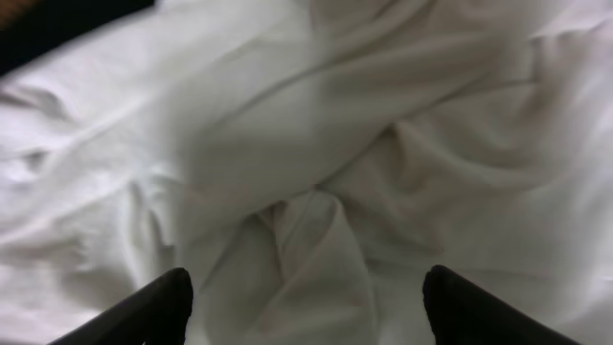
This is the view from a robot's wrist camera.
Input: Which horizontal and vertical shift centers the end effector on the black garment @ (60, 19)?
Output: 10.6 cm left, 7.3 cm up
